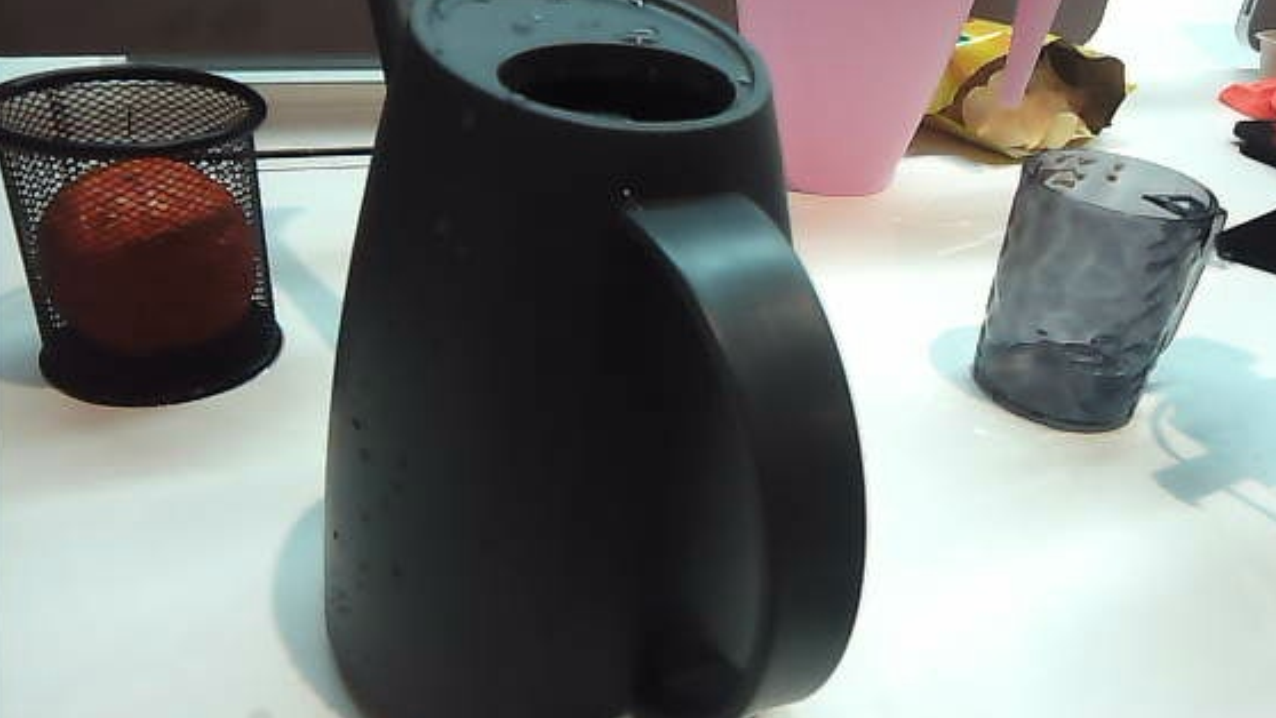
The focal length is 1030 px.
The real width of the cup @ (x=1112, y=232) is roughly 2.9 in.
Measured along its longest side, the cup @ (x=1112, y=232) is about 4.5 in.
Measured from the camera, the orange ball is 13.9 in away.
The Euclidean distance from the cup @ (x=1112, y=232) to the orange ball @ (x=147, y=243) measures 13.6 in.
